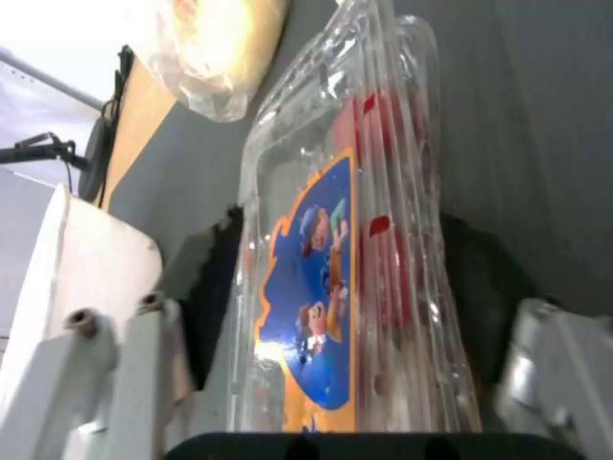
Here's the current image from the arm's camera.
**Question:** Pixel [115, 209] — depth?
[A] 49.1 centimetres [B] 29.6 centimetres [C] 135.3 centimetres [D] 81.5 centimetres
**Answer:** A

**Question:** what depth is pixel [147, 352] at
[A] 7.1 centimetres [B] 2.2 centimetres [C] 1.2 centimetres [D] 4.0 centimetres
**Answer:** A

**Question:** Looking at this photo, would you say pixel [226, 81] is nearer to the camera than pixel [88, 188]?
[A] Yes [B] No
**Answer:** A

**Question:** Find the real distance, not the image one, between pixel [147, 352] and pixel [535, 115].
[A] 12.8 centimetres [B] 6.9 centimetres [C] 44.9 centimetres [D] 24.0 centimetres
**Answer:** A

**Question:** At what distance from the camera does pixel [533, 211] appear?
[A] 9.9 centimetres [B] 19.6 centimetres
**Answer:** A

